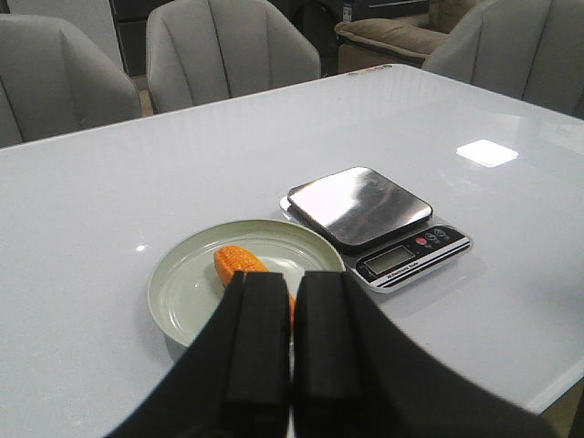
How much distance separates the camera from point (174, 265)? [inches] Tell me briefly. Answer: The depth of point (174, 265) is 18.8 inches.
what depth is point (326, 377) at
[inches] Tell me briefly. Answer: From the viewpoint of this photo, point (326, 377) is 3.1 inches away.
How far from the camera would you say point (313, 144) is? [inches] Tell me briefly. Answer: From the viewpoint of this photo, point (313, 144) is 30.5 inches away.
Point (286, 349) is less than 2 inches from camera, true? Write 1 for yes and 0 for no. Answer: 0
Looking at this photo, what's the depth of point (462, 42)? [inches] Tell me briefly. Answer: Point (462, 42) is at a depth of 43.5 inches.
Guess how far point (115, 311) is from the lens. [inches] Tell me briefly. Answer: From where the picture was taken, point (115, 311) is about 17.8 inches away.
How far away from the viewer does point (567, 45) sit? [inches] Tell me briefly. Answer: The estimated depth of point (567, 45) from the camera is 42.0 inches.
